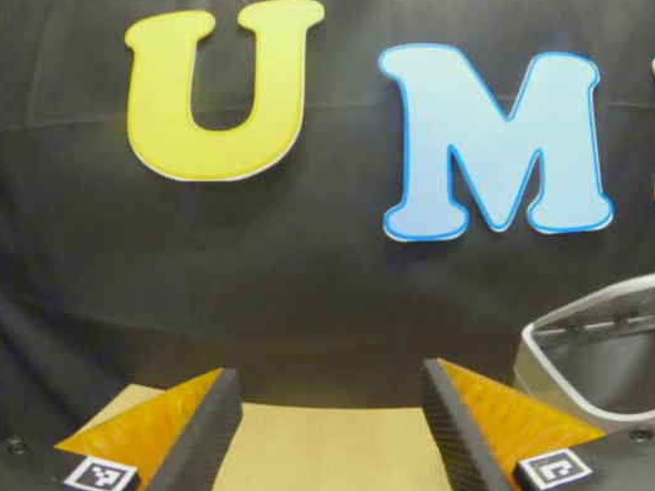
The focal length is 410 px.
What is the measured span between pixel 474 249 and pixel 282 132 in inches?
13.46

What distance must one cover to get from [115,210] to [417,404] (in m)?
0.625

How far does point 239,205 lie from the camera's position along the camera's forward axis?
573 millimetres

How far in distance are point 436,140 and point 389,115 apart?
0.080 m

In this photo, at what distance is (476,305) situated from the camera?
58.0 centimetres

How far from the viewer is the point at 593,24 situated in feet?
1.557

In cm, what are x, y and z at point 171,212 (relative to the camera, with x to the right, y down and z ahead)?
(-24.0, -5.3, 58.0)

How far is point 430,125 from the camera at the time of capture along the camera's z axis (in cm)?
52.2

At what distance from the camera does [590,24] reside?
476mm

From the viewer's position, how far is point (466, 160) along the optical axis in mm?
524

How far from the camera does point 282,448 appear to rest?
53.8cm

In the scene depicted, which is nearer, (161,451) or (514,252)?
(161,451)

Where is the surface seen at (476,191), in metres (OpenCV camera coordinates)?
(0.212, -0.081, 0.531)

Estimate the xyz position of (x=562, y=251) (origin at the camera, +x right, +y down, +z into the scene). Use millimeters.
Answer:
(364, 23, 545)

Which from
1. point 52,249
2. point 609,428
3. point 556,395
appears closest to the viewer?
point 609,428

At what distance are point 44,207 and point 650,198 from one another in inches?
42.12

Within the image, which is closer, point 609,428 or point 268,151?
point 609,428

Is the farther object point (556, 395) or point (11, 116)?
point (11, 116)

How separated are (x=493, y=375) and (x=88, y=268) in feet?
2.367

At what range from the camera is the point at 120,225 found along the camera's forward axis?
0.589m

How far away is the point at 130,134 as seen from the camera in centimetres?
56.1

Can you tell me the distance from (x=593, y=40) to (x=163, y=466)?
0.780 meters

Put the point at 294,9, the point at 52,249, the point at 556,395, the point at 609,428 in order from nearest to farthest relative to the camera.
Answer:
1. the point at 609,428
2. the point at 556,395
3. the point at 294,9
4. the point at 52,249
